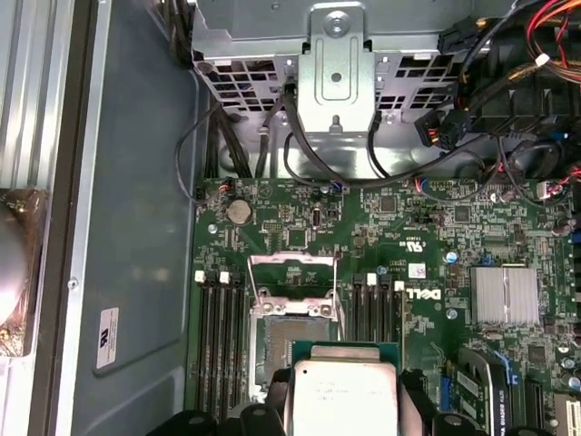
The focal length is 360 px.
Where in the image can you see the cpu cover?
(292, 271)

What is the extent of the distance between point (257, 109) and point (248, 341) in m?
0.20

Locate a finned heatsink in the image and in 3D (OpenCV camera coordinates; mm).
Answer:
(499, 294), at (157, 52, 265)

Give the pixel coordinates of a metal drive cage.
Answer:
[331, 74]

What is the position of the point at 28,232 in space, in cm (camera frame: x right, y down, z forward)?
(-24.9, 0.8, 34.0)

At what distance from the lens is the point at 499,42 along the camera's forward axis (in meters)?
0.21

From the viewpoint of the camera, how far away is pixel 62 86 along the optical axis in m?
0.37

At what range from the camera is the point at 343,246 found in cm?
29.3

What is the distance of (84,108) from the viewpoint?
166mm

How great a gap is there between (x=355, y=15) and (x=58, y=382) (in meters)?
0.26

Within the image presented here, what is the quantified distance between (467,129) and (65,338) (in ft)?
0.78

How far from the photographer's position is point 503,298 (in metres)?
0.27

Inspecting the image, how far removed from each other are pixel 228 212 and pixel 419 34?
18.8cm

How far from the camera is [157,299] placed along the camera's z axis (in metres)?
0.25

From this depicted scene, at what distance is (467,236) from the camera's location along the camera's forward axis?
284 mm

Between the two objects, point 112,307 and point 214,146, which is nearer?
point 112,307

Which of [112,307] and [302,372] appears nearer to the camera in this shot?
[302,372]

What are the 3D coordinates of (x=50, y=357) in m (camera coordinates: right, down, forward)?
(-0.102, 0.057, 0.153)

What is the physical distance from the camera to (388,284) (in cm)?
27.1

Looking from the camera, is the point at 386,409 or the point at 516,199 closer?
the point at 386,409
